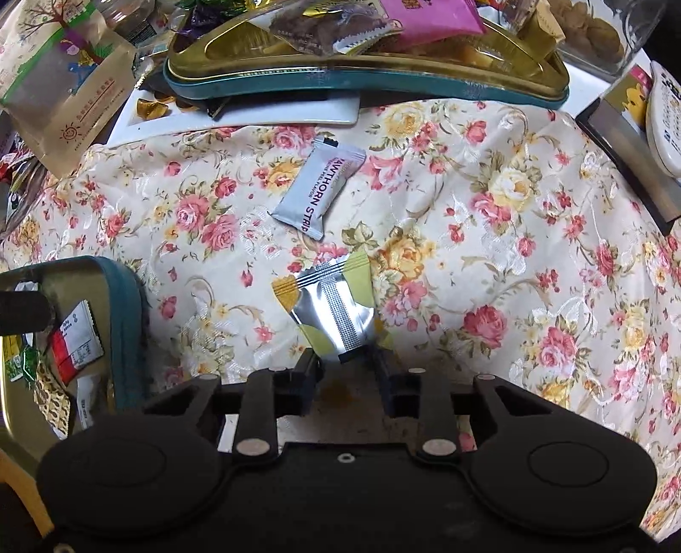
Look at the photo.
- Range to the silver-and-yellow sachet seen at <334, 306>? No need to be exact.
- 145 mm.
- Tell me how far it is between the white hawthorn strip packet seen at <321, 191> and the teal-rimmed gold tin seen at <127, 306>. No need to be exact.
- 140 mm.
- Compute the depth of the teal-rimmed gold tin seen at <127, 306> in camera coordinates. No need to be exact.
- 163 mm.
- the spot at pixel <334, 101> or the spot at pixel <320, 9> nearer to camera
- The spot at pixel <320, 9>.
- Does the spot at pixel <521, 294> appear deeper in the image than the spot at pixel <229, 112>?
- No.
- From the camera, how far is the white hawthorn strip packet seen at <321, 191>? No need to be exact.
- 174 mm.
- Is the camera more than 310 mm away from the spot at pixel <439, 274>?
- No.
